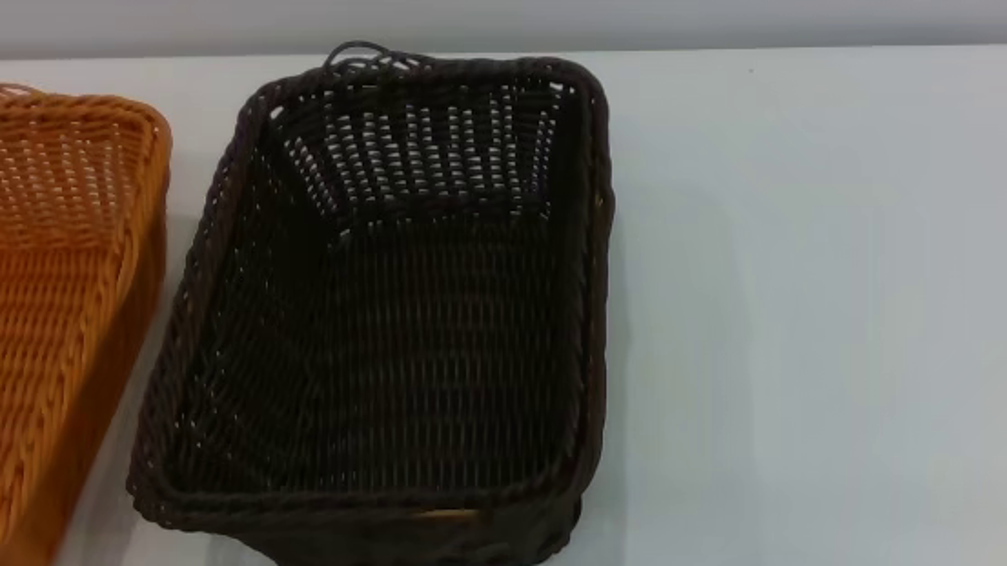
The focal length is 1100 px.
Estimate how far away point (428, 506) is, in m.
0.431
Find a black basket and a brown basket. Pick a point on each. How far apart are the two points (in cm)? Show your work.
Black basket: pixel (390, 319), depth ≈ 60.3 cm
Brown basket: pixel (62, 299), depth ≈ 63.0 cm
Difference in the image plane ≈ 18.9 cm
Depth difference = 63.0 - 60.3 = 2.7 cm
Total distance = √(difference in the image plane² + depth difference²) = √(18.9² + 2.7²) = 19.1 cm
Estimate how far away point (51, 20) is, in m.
0.744
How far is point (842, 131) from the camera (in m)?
0.676
